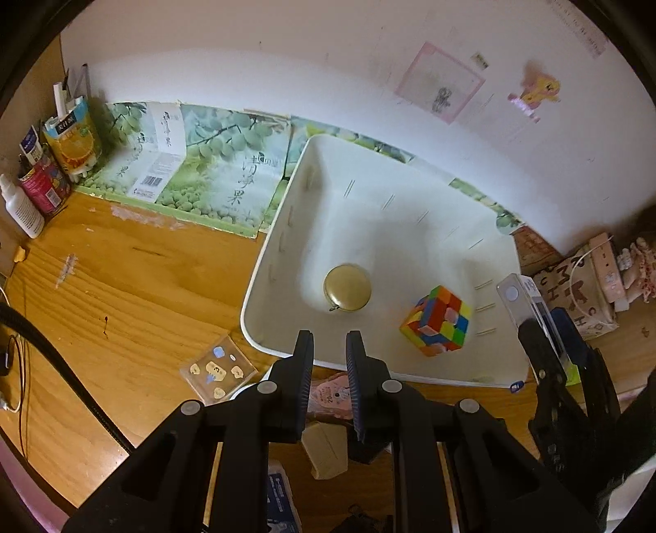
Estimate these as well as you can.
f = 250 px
(1) If I drew a straight line from the colourful puzzle cube near (437, 321) to point (449, 222), how long would it be in metres? Return JSON.
Solution: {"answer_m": 0.178}
(2) How much more distant than point (313, 447) is the colourful puzzle cube near (437, 321) in metres? Return JSON.
Solution: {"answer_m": 0.049}
(3) the depth at the desk near (123, 295) in metres? Return JSON.
Solution: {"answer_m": 0.216}
(4) nearer the camera? the beige block near (326, 455) or the round gold tin near (347, 288)
Return JSON.
Solution: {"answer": "beige block"}
(5) Pick the farther one: point (130, 221) or point (269, 426). Return JSON.
Solution: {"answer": "point (130, 221)"}
